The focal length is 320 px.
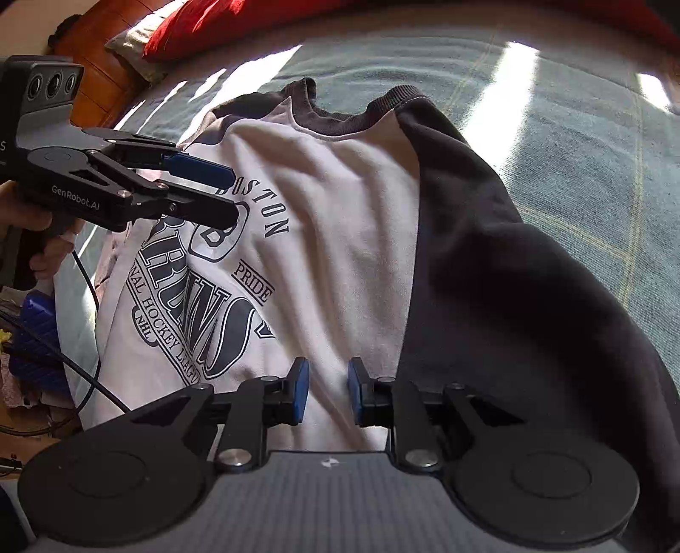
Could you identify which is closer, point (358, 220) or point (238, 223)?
point (358, 220)

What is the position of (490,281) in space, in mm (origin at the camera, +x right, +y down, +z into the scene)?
(80, -5, 144)

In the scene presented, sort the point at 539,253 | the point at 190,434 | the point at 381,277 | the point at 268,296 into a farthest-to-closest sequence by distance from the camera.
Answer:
the point at 268,296, the point at 381,277, the point at 539,253, the point at 190,434

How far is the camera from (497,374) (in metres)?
0.13

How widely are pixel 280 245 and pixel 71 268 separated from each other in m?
0.61

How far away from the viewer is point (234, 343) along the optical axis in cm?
19.6

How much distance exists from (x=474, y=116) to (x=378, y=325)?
177 mm

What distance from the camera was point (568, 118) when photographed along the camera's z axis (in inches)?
6.40

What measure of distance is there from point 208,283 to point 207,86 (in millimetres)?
545

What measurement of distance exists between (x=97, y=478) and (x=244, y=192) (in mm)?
249

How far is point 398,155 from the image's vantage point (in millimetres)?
191

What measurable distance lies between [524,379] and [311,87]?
332 millimetres

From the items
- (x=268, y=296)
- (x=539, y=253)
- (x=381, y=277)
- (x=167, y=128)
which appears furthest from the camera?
(x=167, y=128)

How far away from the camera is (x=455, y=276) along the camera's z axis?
0.511 ft

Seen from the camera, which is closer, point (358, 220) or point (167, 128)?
point (358, 220)

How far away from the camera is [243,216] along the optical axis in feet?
0.78

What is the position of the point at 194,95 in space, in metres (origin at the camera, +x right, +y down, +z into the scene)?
(-0.289, -0.418, 0.534)

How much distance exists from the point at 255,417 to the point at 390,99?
219 mm

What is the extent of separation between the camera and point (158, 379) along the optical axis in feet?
0.69

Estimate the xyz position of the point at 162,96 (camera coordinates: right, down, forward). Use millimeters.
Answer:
(-496, -578, 703)

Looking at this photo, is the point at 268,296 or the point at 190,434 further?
the point at 268,296

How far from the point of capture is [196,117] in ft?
1.50

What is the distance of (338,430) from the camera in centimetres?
16.1
